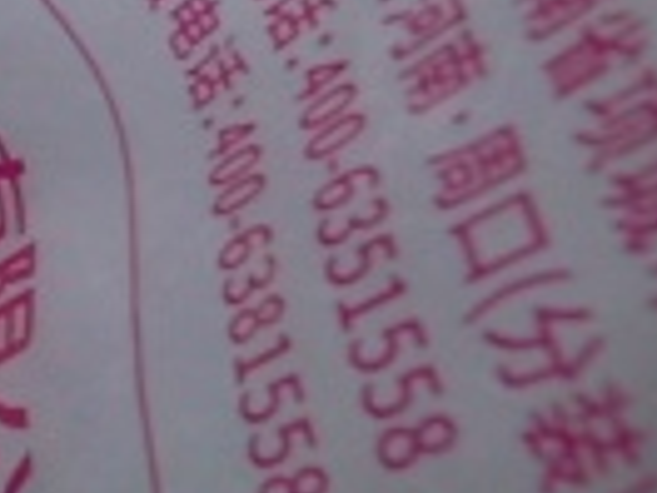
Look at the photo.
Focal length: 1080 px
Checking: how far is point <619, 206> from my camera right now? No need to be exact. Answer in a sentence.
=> Seen from the camera, point <619, 206> lies at a depth of 5 cm.
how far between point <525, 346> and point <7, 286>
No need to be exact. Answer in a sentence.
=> The 3D distance between point <525, 346> and point <7, 286> comes to 3 cm.
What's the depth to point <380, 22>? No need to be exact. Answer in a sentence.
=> From the viewpoint of this photo, point <380, 22> is 6 cm away.
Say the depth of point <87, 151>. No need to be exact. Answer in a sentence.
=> The distance between the lens and point <87, 151> is 6 cm.
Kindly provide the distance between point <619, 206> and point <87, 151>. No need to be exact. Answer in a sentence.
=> The vector from point <619, 206> to point <87, 151> has a length of 3 cm.
